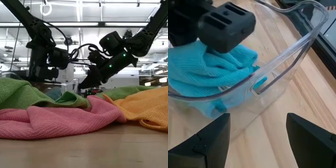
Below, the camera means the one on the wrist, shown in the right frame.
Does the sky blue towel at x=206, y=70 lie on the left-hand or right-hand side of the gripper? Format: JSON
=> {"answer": "left"}
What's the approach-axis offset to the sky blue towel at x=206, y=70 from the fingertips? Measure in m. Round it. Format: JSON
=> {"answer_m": 0.05}
